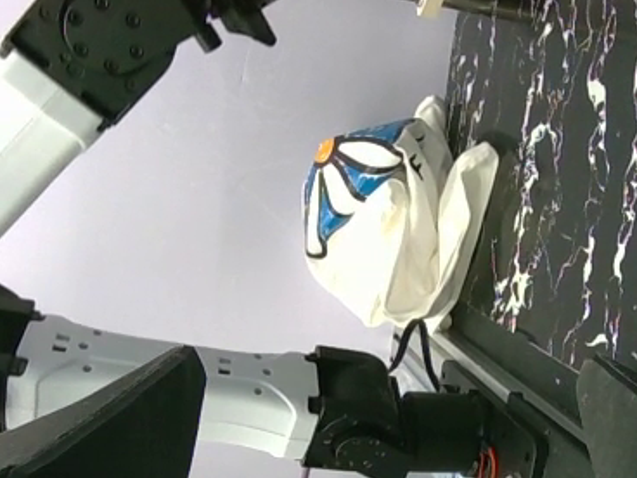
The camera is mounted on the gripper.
### What depth would a depth sensor at the camera report for pixel (630,187)? (in cm)
37.3 centimetres.

### What depth would a depth sensor at the camera report for pixel (521,269)? (in cm)
50.1 centimetres.

### What depth would a depth sensor at the camera report for pixel (577,180)? (in cm)
43.3 centimetres.

### What depth would a depth sensor at the camera report for pixel (303,390)? (in cm)
46.2 centimetres.

